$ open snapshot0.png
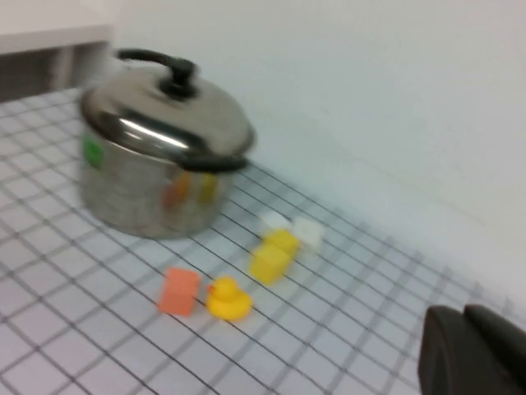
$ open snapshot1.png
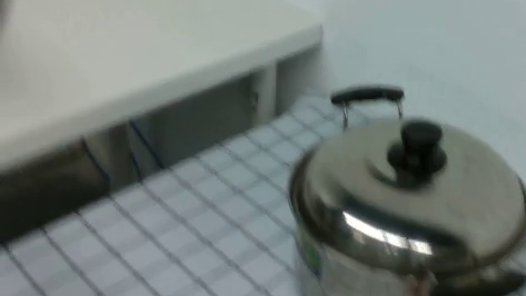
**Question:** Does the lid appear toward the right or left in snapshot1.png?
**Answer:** right

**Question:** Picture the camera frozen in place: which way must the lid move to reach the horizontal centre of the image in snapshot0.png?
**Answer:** right

